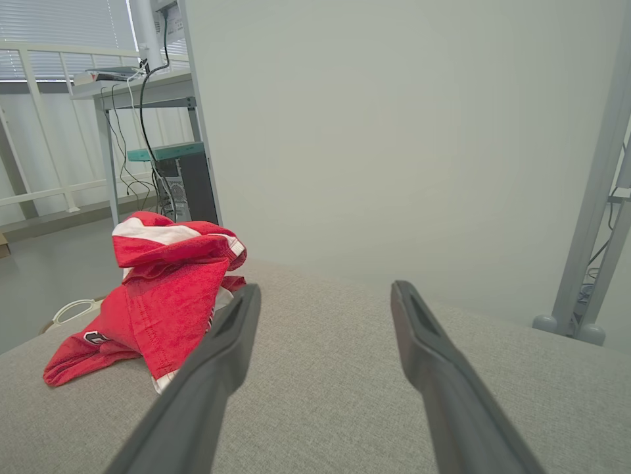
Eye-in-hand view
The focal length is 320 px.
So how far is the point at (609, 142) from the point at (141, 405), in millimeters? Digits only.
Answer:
684
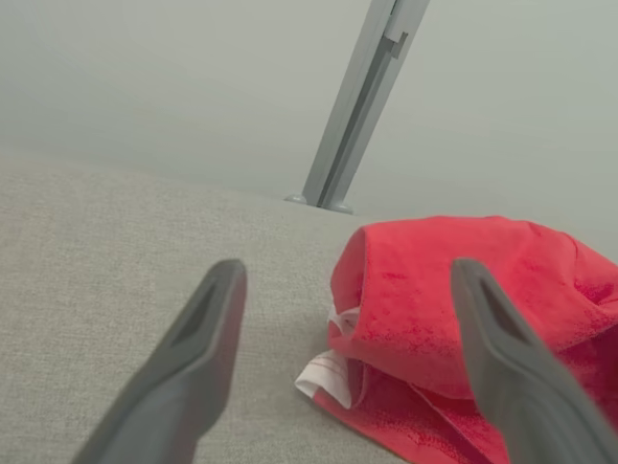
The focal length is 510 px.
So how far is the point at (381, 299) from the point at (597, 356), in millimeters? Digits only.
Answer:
133
